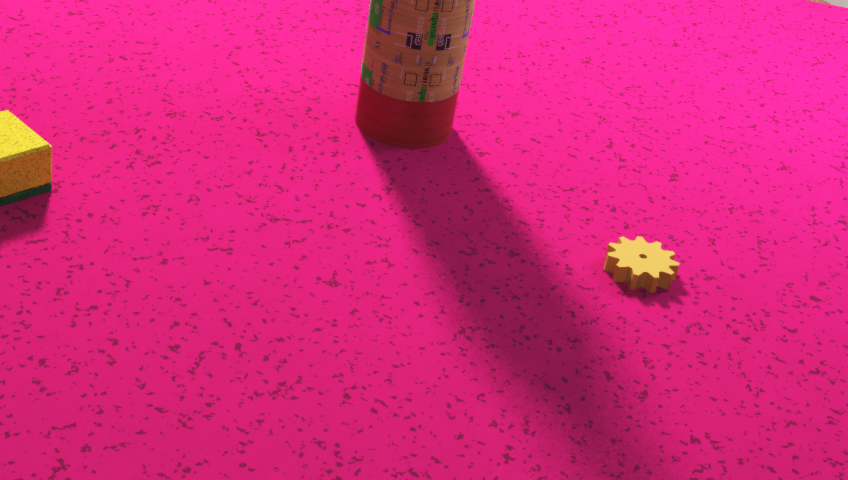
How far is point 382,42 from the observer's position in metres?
1.035

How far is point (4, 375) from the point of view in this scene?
79.3cm

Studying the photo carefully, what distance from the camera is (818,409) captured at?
87.4 centimetres

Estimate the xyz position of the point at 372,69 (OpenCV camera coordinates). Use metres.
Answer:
(-0.038, -0.126, 1.052)

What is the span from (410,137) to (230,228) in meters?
0.182

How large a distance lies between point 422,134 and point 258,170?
5.19 inches

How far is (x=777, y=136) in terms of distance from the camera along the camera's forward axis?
1178 millimetres

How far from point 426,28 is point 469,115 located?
0.129 m

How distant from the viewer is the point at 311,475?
761mm

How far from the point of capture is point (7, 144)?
0.927 metres

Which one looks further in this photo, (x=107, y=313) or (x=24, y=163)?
(x=24, y=163)

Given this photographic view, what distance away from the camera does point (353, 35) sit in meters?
1.222

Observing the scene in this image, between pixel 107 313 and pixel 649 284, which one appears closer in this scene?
pixel 107 313

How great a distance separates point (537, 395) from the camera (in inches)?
33.32

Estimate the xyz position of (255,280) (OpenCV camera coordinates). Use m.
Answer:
(-0.107, 0.026, 0.903)

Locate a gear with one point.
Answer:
(641, 264)

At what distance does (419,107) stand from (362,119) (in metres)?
0.051

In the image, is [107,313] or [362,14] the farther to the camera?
[362,14]
